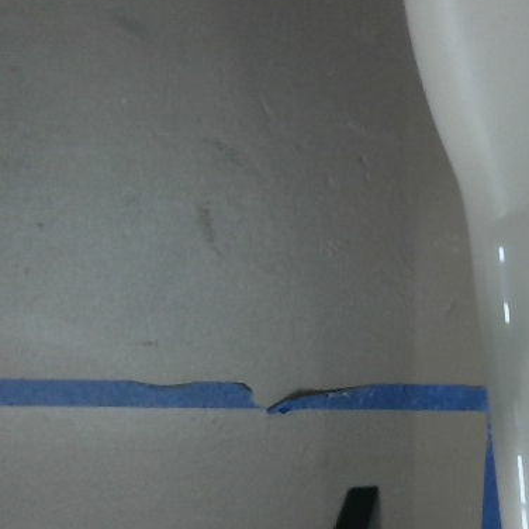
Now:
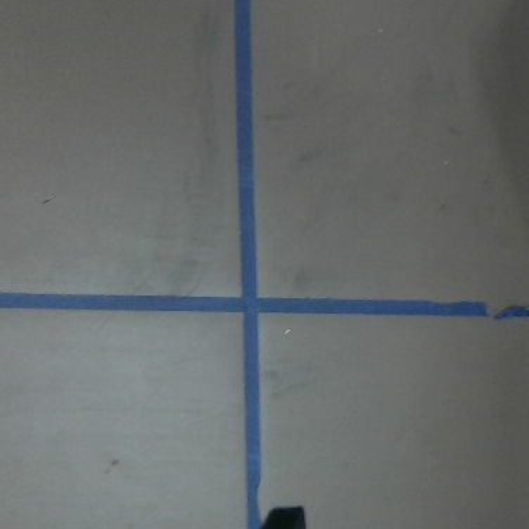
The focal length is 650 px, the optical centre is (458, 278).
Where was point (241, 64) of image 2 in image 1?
out of view
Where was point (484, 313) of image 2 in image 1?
[252, 403]
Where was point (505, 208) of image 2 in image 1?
[267, 201]
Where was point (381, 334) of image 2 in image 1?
[51, 438]
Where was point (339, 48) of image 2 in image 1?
out of view
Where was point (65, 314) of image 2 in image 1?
out of view
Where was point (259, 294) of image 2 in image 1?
out of view
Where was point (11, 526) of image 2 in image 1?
out of view
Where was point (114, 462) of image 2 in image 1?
out of view
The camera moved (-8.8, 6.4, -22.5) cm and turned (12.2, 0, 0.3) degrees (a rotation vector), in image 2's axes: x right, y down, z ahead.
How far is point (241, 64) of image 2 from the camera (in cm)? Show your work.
Same point in image 1: out of view, so can't triangulate
Estimated depth ~ 40.2 cm
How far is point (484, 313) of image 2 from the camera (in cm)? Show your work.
Same point in image 1: (252, 403)
Lens distortion: small
Without the rotation = (252, 403) rotated by (-12.2, 0, -0.3) degrees = (239, 556)
Disparity in x = 239 - 484 = -245 px
Pixels from centre = 239 - 458 = -219 px
Depth = (focal length * move right - pixels from centre * move ahead) / disparity = (650 * (-8.8) - (-219) * (-22.5)) / (-245) = (-5720 - 4927.5) / (-245) = -10647.5 / (-245) = 43.5 cm
